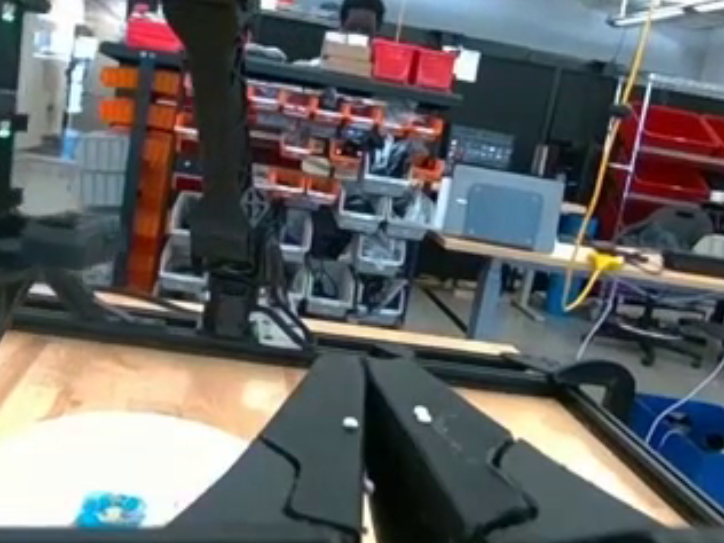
**The spot at pixel (709, 482) to the spot at pixel (347, 120), how far? Give it in centimetres. No need to be exact. Spell it out.**
one hundred sixty-one centimetres

**camera to the spot at pixel (530, 227) distance pls
Give it in centimetres. No need to be exact. Spell it out.**
two hundred thirty-six centimetres

**How far are the spot at pixel (413, 136) and the spot at pixel (722, 182) from each other? Give it in centimetres. No need to be exact. Spell it out.**
two hundred thirteen centimetres

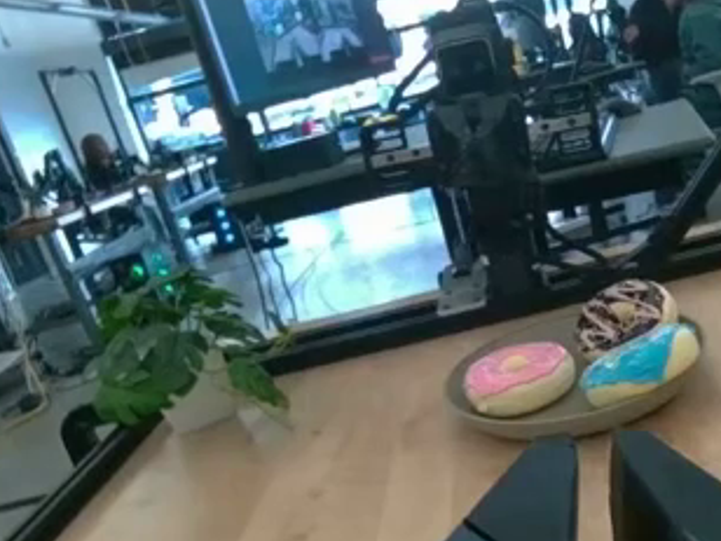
**The spot at pixel (572, 535) to the spot at pixel (90, 429), how far? Give it in centimetres. No need to be exact. Spell it out.**
seventy-three centimetres

**camera to the spot at pixel (572, 535) distance pls
Give it in centimetres. No need to be exact. Spell it out.**
seven centimetres

**How far are the spot at pixel (661, 129) and the spot at pixel (111, 190) from each other? Give it in centimetres. No need to be exact. Spell it out.**
three hundred forty-six centimetres

